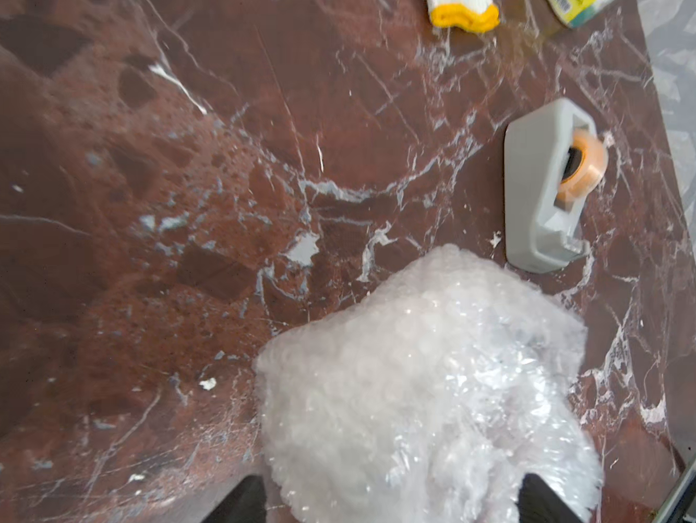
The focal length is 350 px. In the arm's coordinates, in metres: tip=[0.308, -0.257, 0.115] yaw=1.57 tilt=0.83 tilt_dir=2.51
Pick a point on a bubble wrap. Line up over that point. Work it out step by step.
Bubble wrap: pixel (416, 408)
Where the gripper would land: (365, 476)
Offset right in the image: about 0.017 m
Offset up in the image: about 0.018 m
Image right, in the arm's axes = (cos(yaw), sin(yaw)) = (cos(1.57), sin(1.57)) = (0.001, 1.000)
Image up, in the arm's axes = (-sin(yaw), cos(yaw)) = (-1.000, 0.001)
Move = offset right * image right + offset up * image up = 0.017 * (0.001, 1.000) + 0.018 * (-1.000, 0.001) = (-0.018, 0.017) m
Target = tip + move = (0.308, -0.257) + (-0.018, 0.017) = (0.290, -0.240) m
Length of the move = sqrt((-0.018)^2 + 0.017^2) = 0.025 m
Lined up before the move (within 0.02 m)? 0.025 >= 0.02, so no
